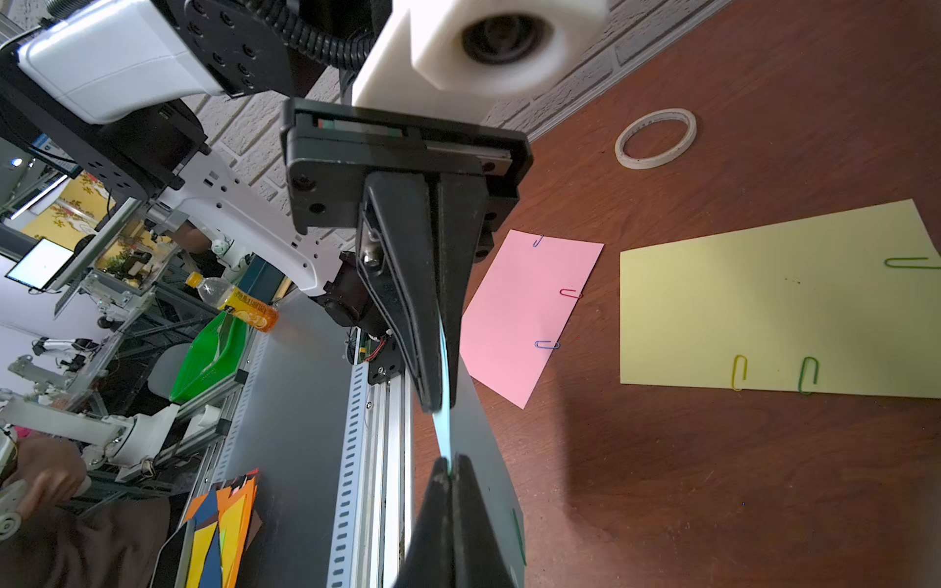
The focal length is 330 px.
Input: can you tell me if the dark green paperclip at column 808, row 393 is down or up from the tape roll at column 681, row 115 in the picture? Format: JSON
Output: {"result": "down"}
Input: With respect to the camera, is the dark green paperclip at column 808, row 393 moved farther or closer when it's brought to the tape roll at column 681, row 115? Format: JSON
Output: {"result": "farther"}
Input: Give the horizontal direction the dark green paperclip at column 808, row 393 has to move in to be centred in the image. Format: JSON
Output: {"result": "left"}
